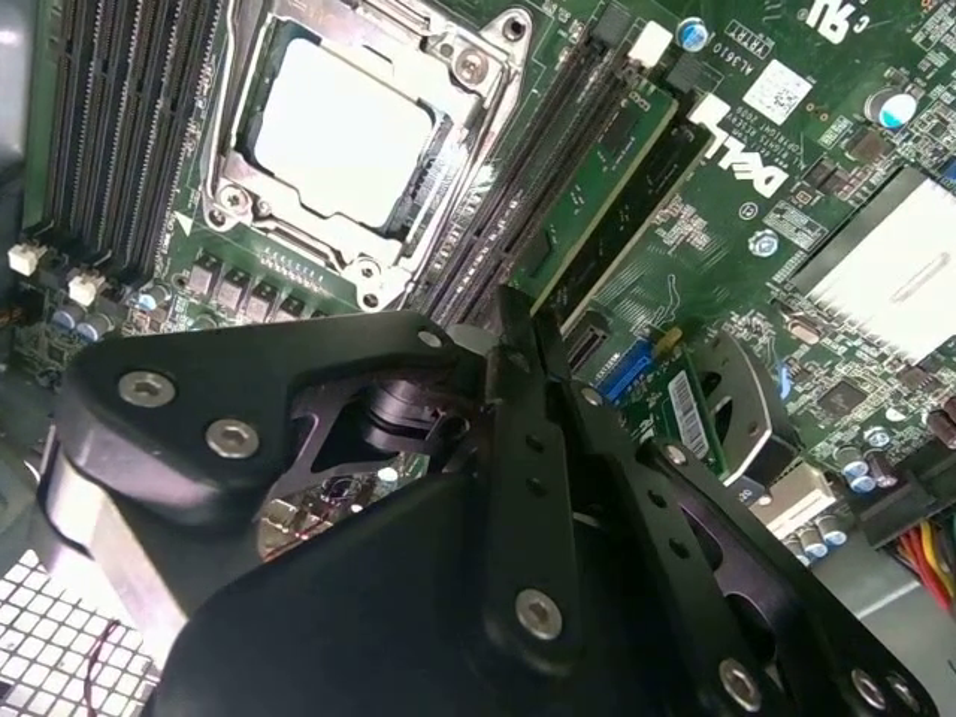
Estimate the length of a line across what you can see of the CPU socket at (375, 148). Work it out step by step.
Physical size ≈ 7.9 cm
Opposite edges: (213, 124), (480, 165)
Size in the image = √((480 - 213)² + (165 - 124)²) = 270 px
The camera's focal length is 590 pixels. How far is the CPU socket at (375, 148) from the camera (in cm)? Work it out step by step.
Distance = focal length × physical size / size in the image = 590 × 7.9 / 270 = 17.3 cm
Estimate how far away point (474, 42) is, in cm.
15.1
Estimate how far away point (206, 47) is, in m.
0.16
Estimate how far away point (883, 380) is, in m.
0.19
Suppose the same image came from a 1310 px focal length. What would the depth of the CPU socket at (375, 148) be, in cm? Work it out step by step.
Distance = focal length × physical size / size in the image = 1310 × 7.9 / 270 = 38.3 cm
